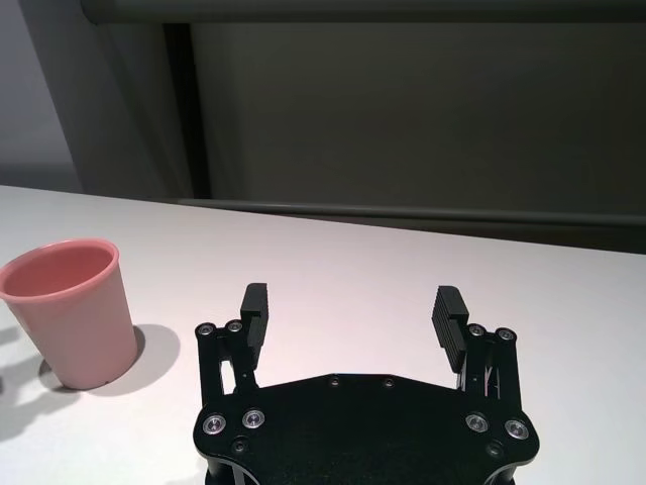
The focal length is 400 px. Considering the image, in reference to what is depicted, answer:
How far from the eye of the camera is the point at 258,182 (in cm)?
96.3

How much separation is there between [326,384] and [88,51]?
2.358 ft

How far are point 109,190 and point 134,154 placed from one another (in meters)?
0.11

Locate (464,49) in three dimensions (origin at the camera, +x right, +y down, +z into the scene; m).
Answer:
(0.271, -0.385, 0.769)

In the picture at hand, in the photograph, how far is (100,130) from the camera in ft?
2.16

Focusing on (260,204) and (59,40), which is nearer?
(59,40)

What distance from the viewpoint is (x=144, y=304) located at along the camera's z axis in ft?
1.11

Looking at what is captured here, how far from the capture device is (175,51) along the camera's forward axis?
86.0 centimetres

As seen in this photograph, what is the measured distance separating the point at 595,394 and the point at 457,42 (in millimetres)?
711

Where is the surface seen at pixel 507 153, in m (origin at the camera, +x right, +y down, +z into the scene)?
(0.396, -0.204, 0.861)

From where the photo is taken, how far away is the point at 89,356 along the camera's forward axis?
0.816 ft

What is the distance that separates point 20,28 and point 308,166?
1.819 feet

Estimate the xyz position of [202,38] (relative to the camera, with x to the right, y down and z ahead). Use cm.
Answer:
(-25.9, -43.8, 83.2)

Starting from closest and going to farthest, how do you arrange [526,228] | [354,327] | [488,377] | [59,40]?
1. [488,377]
2. [354,327]
3. [59,40]
4. [526,228]

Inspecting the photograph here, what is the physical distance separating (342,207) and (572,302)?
48.9 cm

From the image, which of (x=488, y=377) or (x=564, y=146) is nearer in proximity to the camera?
(x=488, y=377)

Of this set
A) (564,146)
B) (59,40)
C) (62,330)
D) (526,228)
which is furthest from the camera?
(526,228)

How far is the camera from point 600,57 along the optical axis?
0.75 metres

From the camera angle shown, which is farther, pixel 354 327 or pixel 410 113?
pixel 410 113

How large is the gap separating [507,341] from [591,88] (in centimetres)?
86.7

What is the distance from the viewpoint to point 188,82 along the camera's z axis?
89.3 centimetres

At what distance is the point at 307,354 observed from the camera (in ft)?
0.95

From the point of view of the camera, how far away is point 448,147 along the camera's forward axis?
2.847 feet
